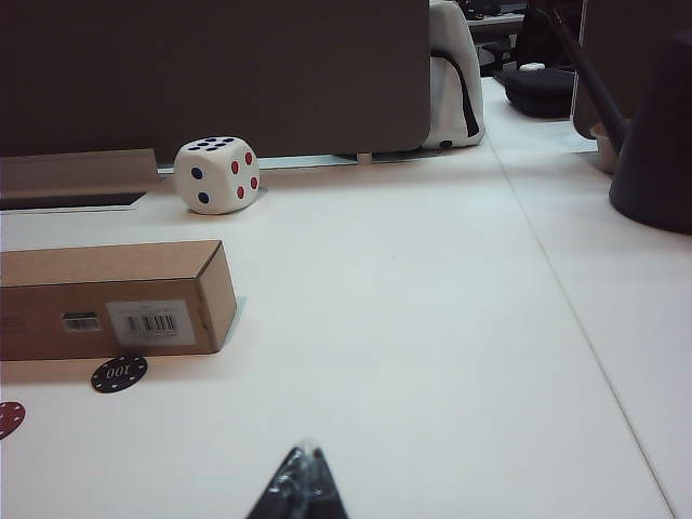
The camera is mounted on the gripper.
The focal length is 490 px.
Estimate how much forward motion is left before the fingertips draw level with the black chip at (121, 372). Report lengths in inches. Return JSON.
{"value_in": 7.9}

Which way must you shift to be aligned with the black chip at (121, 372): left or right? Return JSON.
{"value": "left"}

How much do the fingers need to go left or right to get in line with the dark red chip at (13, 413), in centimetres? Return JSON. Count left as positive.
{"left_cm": 22.5}

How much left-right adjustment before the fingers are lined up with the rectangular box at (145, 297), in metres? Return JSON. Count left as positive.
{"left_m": 0.145}

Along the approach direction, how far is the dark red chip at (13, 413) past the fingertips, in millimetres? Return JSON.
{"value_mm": 163}

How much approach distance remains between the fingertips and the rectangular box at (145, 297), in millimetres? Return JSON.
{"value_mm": 224}

